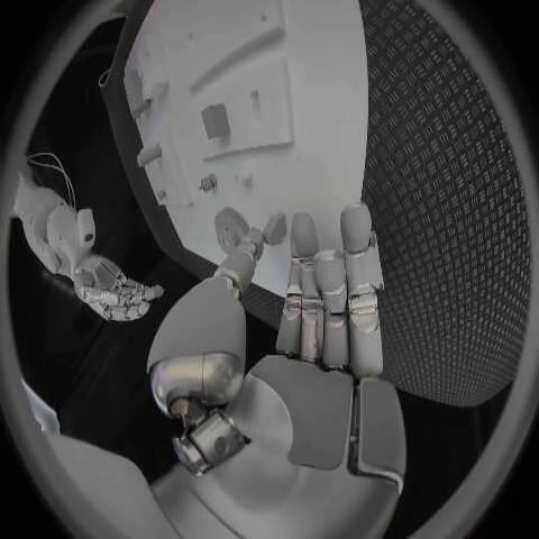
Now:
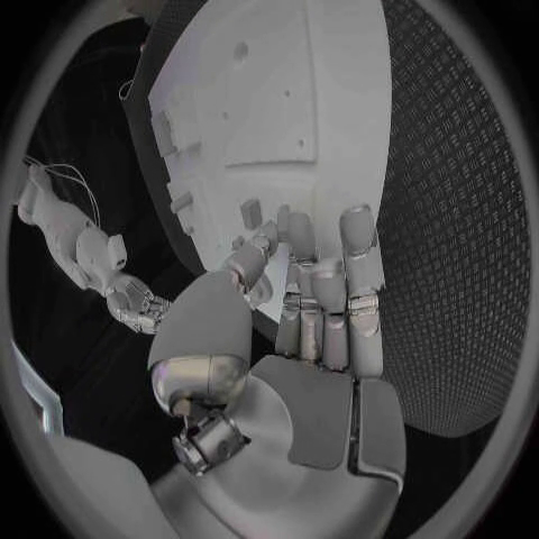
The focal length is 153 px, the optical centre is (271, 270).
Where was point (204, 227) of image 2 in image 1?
[175, 182]
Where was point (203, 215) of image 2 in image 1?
[172, 165]
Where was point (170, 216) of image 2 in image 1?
[147, 195]
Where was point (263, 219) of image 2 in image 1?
[229, 127]
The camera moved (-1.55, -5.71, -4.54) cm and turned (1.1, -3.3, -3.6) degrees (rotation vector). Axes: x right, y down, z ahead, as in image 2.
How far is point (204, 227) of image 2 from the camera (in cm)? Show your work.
Same point in image 1: (175, 182)
Lens distortion: too large to triangulate
Depth by eye ~ 25.9 cm
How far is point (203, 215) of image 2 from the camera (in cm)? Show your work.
Same point in image 1: (172, 165)
Lens distortion: too large to triangulate
Depth by eye ~ 23.6 cm
